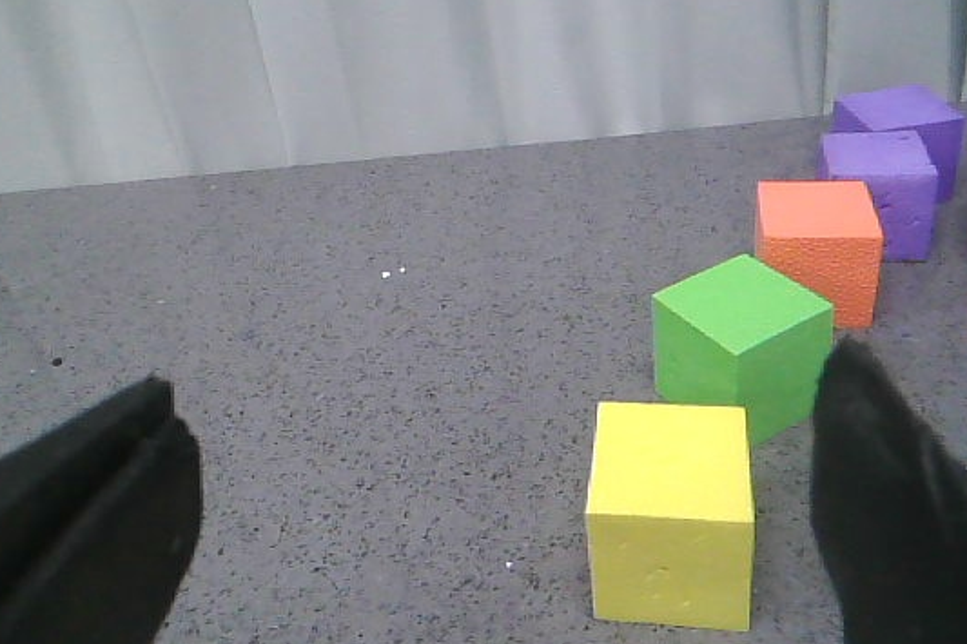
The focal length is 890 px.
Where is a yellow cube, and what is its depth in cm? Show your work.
Pixel: (672, 496)
Endpoints: (666, 624), (675, 404)
Size in pixels = sqrt((675 - 666)^2 + (624 - 404)^2) = 220 px
True size: about 8.4 cm
Distance = focal length * true size / size in pixels = 890 * 8.4 / 220 = 34.0 cm
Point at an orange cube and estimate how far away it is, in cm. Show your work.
Pixel: (817, 227)
Endpoints: (757, 254), (880, 254)
Size in pixels = 880 - 757 = 123 px
True size: about 6.2 cm
Distance = focal length * true size / size in pixels = 890 * 6.2 / 123 = 44.9 cm
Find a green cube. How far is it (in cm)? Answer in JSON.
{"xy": [739, 331], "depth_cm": 40.3}
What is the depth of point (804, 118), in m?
0.729
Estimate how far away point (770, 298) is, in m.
0.422
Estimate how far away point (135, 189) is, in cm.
74.7
